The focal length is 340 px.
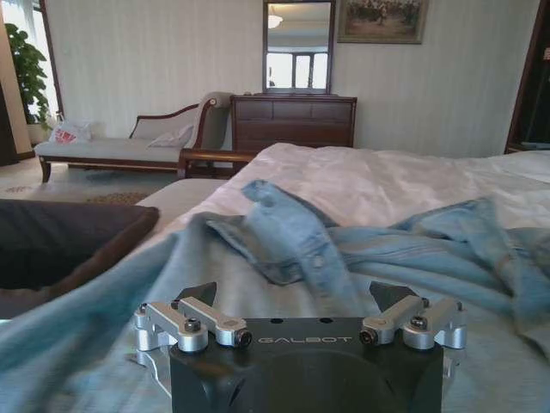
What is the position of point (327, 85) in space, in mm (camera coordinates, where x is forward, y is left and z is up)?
(3428, -526, 1270)

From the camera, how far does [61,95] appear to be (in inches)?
149.47

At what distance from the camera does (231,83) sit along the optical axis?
356.3cm

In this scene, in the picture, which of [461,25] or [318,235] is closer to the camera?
[318,235]

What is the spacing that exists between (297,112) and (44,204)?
2.695 meters

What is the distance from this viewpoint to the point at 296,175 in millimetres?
1127

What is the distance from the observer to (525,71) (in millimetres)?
3121

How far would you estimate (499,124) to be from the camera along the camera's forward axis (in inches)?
132.94

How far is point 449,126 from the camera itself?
3.447 meters

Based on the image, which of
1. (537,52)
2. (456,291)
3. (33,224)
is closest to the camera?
(456,291)

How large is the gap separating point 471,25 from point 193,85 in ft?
9.122

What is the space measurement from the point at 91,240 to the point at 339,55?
10.812ft

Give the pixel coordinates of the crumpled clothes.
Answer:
(344,253)

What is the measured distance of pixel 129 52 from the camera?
141.19 inches

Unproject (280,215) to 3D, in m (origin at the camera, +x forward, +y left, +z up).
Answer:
(0.508, -0.007, -0.007)

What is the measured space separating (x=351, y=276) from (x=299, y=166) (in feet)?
2.730

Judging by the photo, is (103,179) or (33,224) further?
(103,179)

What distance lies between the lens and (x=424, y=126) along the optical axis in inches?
136.87
